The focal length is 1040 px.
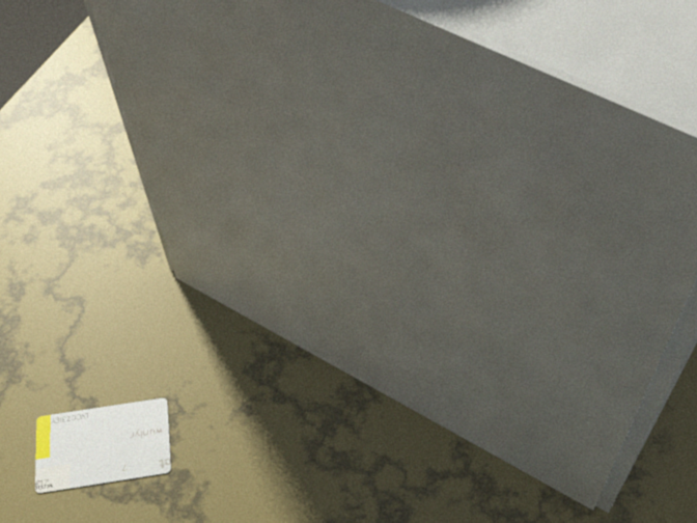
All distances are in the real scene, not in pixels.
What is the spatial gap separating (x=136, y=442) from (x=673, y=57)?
0.44 metres

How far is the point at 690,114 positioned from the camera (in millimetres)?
379

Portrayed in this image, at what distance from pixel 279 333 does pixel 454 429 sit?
141 mm

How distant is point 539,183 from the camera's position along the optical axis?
444mm

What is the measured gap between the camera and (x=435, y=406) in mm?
673

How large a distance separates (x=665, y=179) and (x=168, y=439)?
407 millimetres

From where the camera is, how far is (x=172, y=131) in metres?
0.60

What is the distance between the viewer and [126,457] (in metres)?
0.69

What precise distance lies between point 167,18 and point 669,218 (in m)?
0.26

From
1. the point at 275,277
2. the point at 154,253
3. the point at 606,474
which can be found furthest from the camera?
the point at 154,253

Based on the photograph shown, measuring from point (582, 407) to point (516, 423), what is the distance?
0.226ft

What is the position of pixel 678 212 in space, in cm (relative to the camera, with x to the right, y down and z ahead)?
(13.1, -1.9, 40.7)

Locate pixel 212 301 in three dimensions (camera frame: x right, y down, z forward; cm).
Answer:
(-9.7, 2.9, 75.1)

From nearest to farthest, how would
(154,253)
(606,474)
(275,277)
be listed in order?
(606,474)
(275,277)
(154,253)

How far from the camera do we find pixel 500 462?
2.213ft

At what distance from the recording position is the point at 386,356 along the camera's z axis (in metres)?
0.66

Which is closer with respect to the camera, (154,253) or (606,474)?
(606,474)

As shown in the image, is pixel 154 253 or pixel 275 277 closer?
pixel 275 277

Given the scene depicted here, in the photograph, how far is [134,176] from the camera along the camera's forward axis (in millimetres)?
817

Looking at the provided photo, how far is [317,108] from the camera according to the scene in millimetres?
498

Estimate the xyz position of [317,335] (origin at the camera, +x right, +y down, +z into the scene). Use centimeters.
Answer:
(-2.0, 4.9, 69.6)

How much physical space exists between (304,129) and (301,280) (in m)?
0.15
